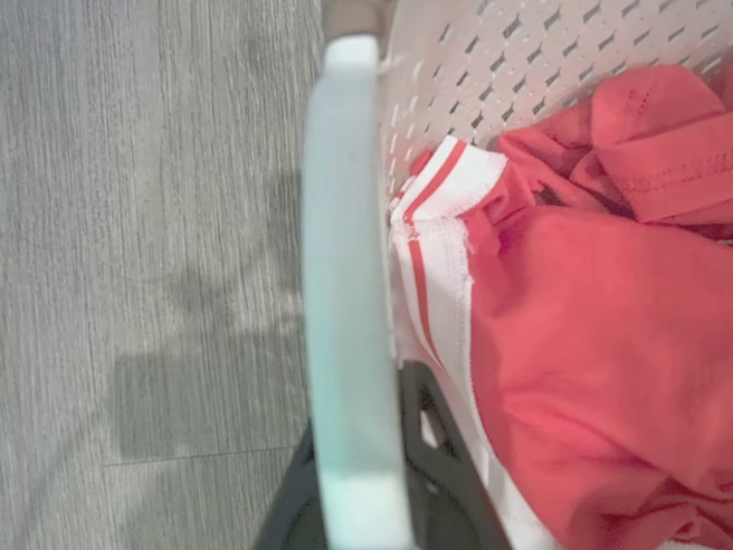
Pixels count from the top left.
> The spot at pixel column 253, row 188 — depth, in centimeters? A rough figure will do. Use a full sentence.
The camera is separated from the spot at pixel column 253, row 188 by 25 centimeters.
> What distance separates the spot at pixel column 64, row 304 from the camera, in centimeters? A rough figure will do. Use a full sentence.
The spot at pixel column 64, row 304 appears at a camera distance of 25 centimeters.
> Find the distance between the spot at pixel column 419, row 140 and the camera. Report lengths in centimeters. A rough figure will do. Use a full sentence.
The estimated depth of the spot at pixel column 419, row 140 from the camera is 16 centimeters.
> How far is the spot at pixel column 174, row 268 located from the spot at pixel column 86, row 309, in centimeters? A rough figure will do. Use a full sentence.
The straight-line distance between the spot at pixel column 174, row 268 and the spot at pixel column 86, row 309 is 4 centimeters.
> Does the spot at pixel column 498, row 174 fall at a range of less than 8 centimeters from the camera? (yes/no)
No
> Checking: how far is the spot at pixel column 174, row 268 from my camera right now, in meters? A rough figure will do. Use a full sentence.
The z-distance from the camera to the spot at pixel column 174, row 268 is 0.25 meters.
